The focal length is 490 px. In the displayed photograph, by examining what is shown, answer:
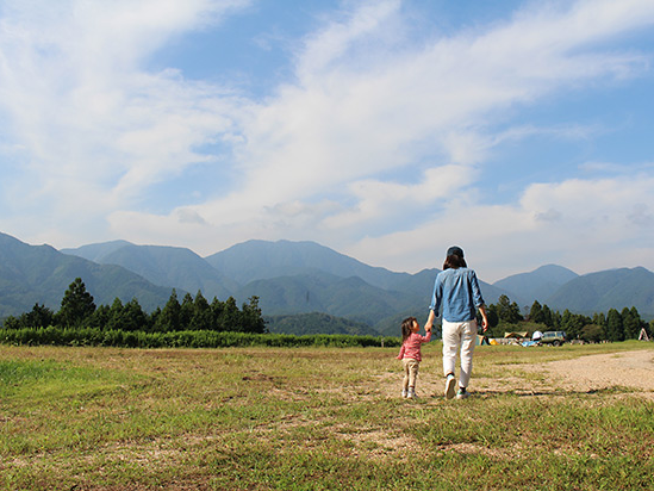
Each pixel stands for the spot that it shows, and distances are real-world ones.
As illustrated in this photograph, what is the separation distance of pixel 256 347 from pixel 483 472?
33986 mm

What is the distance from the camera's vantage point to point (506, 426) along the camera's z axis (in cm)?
535

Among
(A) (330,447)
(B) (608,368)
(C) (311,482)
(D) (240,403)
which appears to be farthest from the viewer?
(B) (608,368)

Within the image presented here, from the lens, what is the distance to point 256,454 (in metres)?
4.85

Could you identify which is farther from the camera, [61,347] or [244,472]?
[61,347]

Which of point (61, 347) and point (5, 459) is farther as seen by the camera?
point (61, 347)

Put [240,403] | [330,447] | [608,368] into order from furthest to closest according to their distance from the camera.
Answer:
[608,368] > [240,403] > [330,447]

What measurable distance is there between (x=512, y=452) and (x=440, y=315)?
12.0 feet

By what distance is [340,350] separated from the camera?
31.6 metres

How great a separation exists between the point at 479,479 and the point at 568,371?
883 cm

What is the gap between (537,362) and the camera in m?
15.2

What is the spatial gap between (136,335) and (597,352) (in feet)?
100

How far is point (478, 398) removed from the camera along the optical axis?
7445 millimetres

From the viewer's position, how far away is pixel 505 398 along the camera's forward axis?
7325 mm

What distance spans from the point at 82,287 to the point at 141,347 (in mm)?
30517

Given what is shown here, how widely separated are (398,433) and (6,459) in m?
4.13

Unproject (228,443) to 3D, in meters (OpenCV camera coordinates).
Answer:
(-1.06, 2.13, 5.28)

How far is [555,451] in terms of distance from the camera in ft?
15.0

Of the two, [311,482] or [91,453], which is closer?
[311,482]

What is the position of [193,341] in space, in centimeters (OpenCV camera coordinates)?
(-1042, 753, 3863)

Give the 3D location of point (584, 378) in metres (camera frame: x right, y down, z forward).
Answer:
(5.20, 2.69, 9.83)

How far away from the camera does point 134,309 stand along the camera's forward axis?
62.3 metres

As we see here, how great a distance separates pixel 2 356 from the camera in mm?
16510
